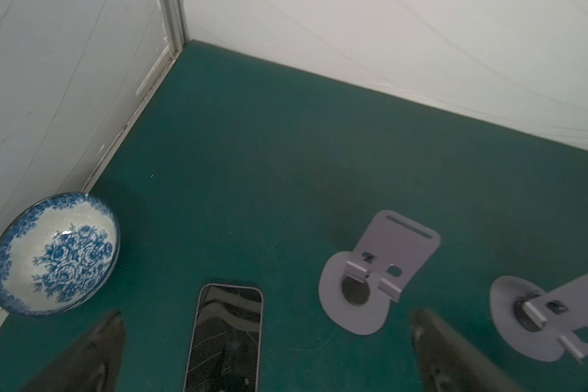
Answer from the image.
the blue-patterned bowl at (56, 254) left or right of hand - Left
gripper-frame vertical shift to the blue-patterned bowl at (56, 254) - Down: 6.1 inches
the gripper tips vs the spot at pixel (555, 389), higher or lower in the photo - Higher
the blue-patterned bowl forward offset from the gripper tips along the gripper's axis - 7.7 inches
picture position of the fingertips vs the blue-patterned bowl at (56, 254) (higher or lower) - Lower
